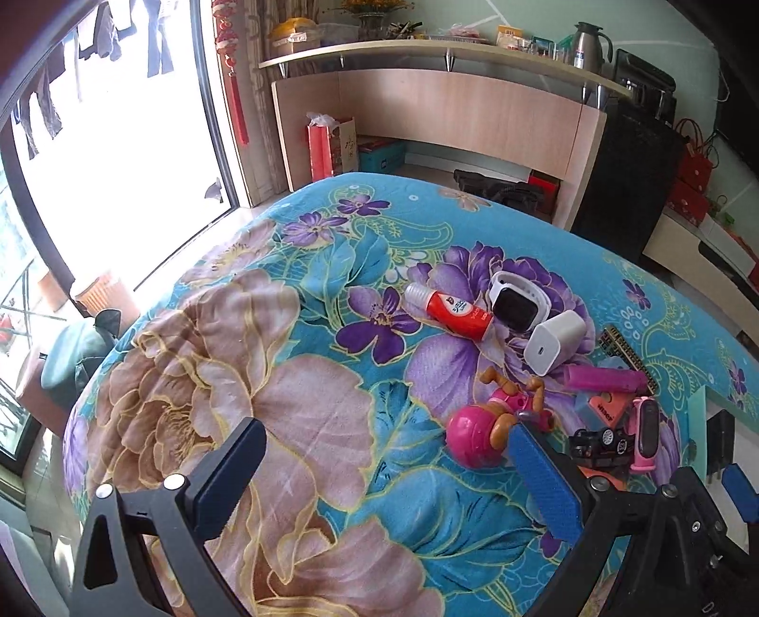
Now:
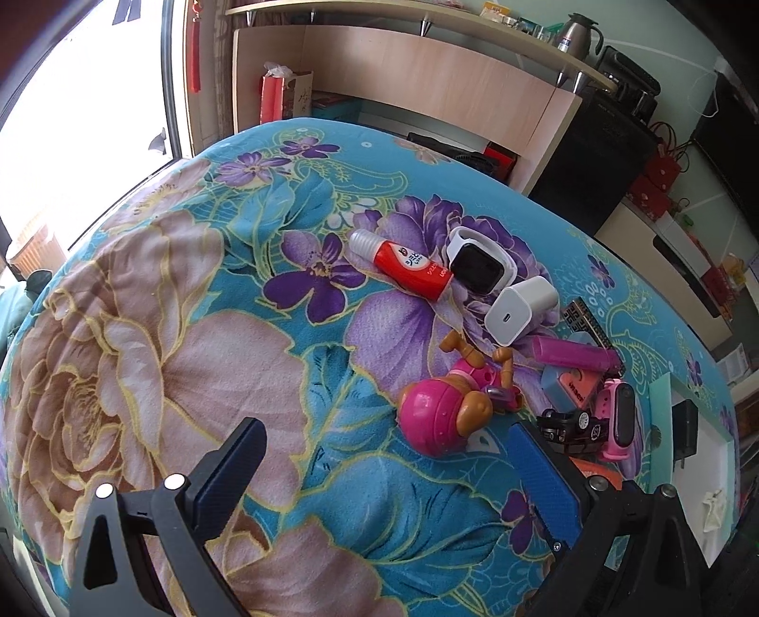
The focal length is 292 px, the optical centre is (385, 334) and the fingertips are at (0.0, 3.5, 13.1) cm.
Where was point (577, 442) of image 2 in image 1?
[604, 456]
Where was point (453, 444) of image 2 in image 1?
[490, 458]
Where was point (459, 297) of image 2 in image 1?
[501, 335]
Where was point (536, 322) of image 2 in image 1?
[571, 351]
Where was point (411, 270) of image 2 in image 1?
[457, 316]
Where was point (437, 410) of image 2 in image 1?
[474, 429]
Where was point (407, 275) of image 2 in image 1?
[454, 320]
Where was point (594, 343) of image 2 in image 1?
[626, 366]
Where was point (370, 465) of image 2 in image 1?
[423, 476]
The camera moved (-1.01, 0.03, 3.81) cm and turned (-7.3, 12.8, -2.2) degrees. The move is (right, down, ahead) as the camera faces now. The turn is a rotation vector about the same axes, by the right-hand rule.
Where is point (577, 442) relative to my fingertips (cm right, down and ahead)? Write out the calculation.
Same point in image 1: (604, 456)
Lens distortion: too large to triangulate
Estimated depth ≈ 13.8 cm
Right of the camera ≈ 11.5 cm
Down from the camera ≈ 6.5 cm
From the fingertips = (right, down, depth) − fingertips = (11.5, 6.5, 13.8) − (0.0, 3.5, 13.1) = (11.5, 3.0, 0.7) cm
If I closed now, would that point be between the fingertips? no
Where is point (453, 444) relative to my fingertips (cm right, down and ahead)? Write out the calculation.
Same point in image 1: (490, 458)
Lens distortion: too large to triangulate
Estimated depth ≈ 12.0 cm
Right of the camera ≈ 3.0 cm
Down from the camera ≈ 4.9 cm
From the fingertips = (right, down, depth) − fingertips = (3.0, 4.9, 12.0) − (0.0, 3.5, 13.1) = (3.0, 1.4, -1.1) cm
If I closed now, would that point be between the fingertips? maybe
